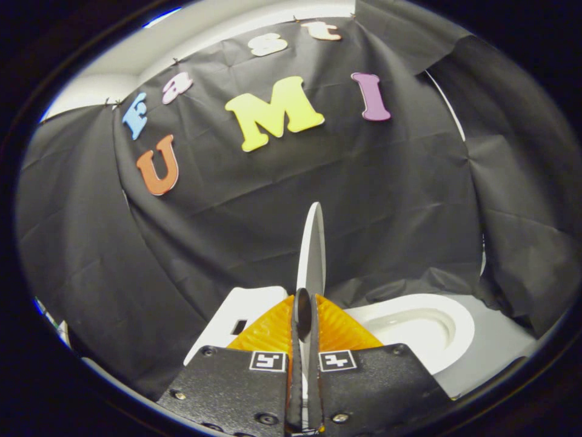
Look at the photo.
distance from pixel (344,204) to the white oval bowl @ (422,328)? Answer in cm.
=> 71.6 centimetres
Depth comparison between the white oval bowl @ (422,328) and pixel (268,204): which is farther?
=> Pixel (268,204)
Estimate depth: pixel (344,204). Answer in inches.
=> 36.5 inches
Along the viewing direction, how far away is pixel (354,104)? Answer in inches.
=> 29.2 inches
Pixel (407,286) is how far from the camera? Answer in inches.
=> 39.4 inches
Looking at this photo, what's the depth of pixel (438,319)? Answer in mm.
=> 373 millimetres
